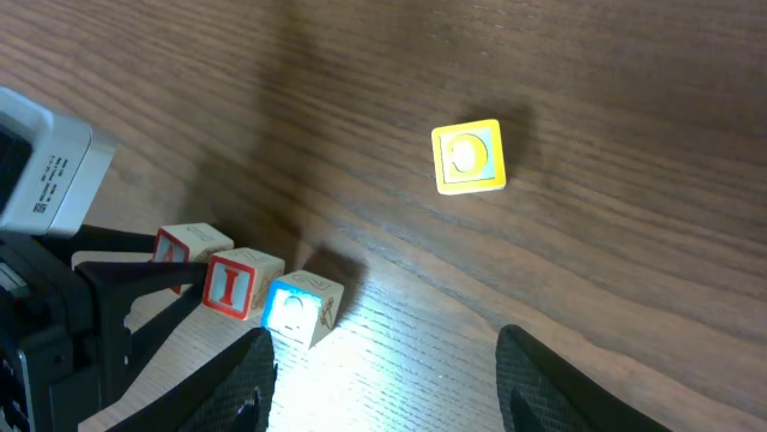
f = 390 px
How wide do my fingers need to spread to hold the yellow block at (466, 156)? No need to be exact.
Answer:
1 inch
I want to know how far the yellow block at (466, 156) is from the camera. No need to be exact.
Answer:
7 inches
